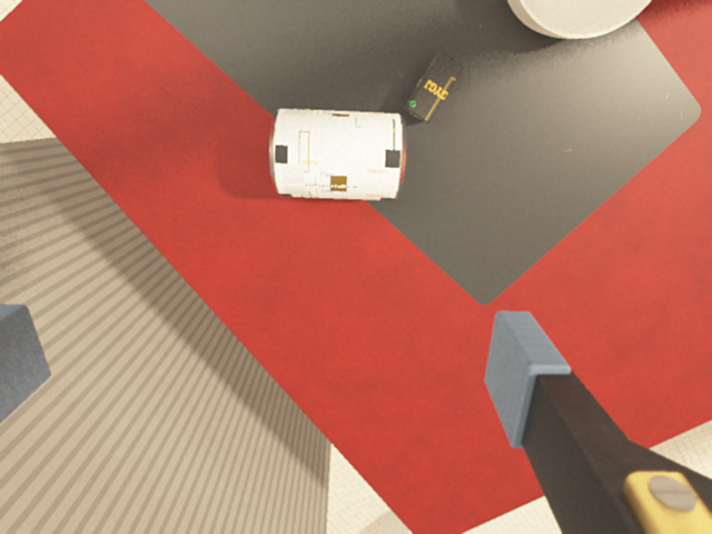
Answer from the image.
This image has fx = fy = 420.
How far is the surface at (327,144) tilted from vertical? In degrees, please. 70 degrees
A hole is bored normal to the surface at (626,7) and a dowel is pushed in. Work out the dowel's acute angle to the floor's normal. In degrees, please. 80 degrees
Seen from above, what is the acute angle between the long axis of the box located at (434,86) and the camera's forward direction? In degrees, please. 33 degrees
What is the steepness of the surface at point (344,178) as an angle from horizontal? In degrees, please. 23 degrees
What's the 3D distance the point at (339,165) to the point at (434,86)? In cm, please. 11 cm
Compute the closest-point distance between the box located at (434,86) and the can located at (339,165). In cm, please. 1 cm
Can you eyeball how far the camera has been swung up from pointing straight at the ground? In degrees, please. 21 degrees
